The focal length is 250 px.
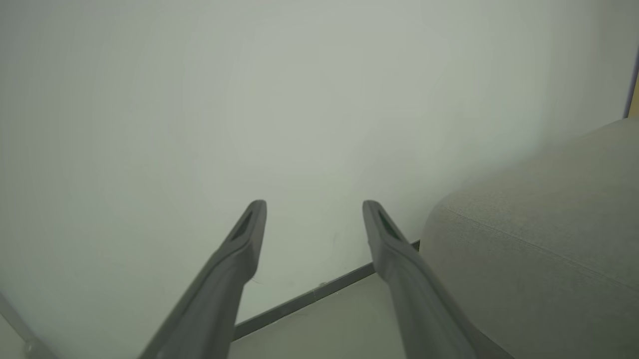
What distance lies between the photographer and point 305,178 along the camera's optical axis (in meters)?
0.664

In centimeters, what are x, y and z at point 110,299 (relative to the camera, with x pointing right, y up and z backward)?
(-48.5, -29.3, -54.7)

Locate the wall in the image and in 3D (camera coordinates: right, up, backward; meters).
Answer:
(200, 99), at (-0.255, 0.162, -0.525)

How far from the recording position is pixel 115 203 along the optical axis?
1.678 feet

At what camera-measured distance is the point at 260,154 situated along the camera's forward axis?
603mm

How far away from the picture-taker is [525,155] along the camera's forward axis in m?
1.014

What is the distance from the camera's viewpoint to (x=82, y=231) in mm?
498

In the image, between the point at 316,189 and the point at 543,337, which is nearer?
the point at 543,337

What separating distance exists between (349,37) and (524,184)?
20.44 inches

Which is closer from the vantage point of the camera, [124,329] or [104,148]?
[104,148]

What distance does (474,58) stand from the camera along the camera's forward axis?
77.7 centimetres

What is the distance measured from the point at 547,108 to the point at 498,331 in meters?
1.043

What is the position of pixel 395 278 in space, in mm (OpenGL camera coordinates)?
(23, -31, -72)

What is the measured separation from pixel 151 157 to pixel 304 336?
0.602 metres

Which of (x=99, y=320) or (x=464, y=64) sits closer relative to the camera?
(x=99, y=320)

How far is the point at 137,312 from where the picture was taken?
57.8cm

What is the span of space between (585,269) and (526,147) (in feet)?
2.991

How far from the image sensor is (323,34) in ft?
1.910
